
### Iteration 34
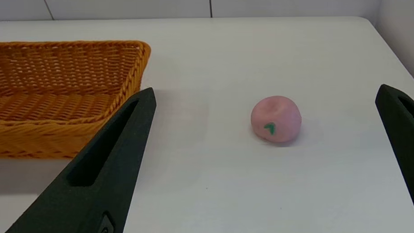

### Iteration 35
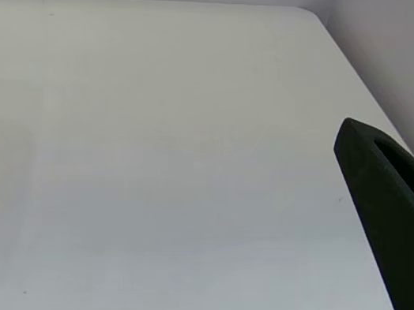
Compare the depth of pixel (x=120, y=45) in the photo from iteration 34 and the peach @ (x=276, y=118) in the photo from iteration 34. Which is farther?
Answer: pixel (x=120, y=45) in the photo from iteration 34
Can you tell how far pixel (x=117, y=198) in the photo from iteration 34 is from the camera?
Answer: roughly 8.4 centimeters
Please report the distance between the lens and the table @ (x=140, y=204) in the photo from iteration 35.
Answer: roughly 39.3 centimeters
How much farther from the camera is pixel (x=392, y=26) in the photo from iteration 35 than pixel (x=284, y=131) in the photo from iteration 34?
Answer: 25.6 centimeters
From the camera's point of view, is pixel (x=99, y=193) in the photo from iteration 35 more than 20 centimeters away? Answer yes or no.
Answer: yes
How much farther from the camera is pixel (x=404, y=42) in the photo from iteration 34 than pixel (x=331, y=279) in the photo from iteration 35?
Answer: 13.9 centimeters
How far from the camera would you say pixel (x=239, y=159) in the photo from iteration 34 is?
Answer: roughly 35.7 centimeters
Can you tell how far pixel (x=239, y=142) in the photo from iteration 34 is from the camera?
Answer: roughly 37.7 centimeters
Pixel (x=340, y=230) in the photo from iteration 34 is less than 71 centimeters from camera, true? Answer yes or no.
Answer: yes
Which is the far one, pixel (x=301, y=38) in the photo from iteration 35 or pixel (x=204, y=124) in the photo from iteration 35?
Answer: pixel (x=301, y=38) in the photo from iteration 35
